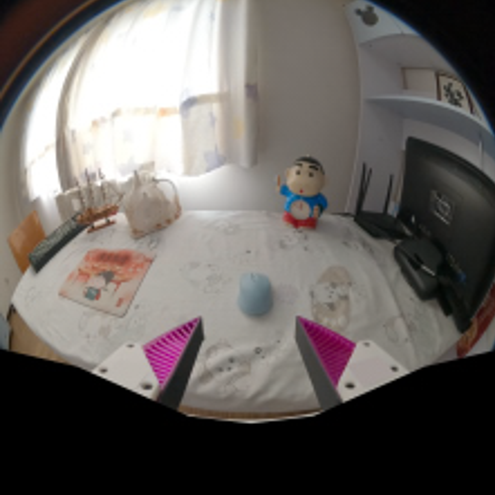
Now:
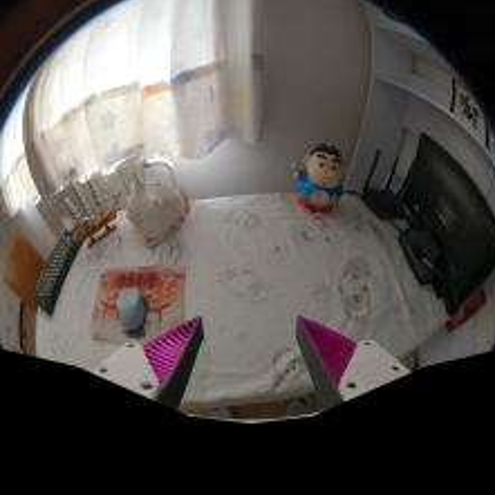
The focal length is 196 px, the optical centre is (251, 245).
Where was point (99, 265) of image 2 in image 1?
[90, 245]
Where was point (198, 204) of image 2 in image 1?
[188, 214]
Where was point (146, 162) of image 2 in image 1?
[155, 177]
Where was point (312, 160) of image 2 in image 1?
[292, 170]
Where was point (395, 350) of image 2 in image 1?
hidden
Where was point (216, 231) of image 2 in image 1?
[194, 233]
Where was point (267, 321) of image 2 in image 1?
[214, 310]
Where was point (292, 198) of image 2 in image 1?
[278, 216]
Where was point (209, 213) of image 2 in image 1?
[194, 221]
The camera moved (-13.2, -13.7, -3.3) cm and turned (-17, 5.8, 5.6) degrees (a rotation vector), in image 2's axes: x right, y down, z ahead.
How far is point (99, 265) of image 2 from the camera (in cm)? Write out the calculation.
Match in image 1: (90, 245)
Lens distortion: too large to triangulate
Depth by eye ~ 43.8 cm
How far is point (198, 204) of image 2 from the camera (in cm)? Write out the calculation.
Match in image 1: (188, 214)
Lens distortion: small
With the camera's turn undone = (188, 214) rotated by (17, -5.8, -5.6) degrees = (152, 155)
Disparity in y = 155 - 204 = -49 px
Pixels from centre = 155 - 245 = -90 px
Depth = (focal length * move down - pixels from centre * move ahead) / disparity = (196 * (-13.7) - (-90) * (-3.3)) / (-49) = (-2685.2 - 297) / (-49) = -2982.2 / (-49) = 60.9 cm
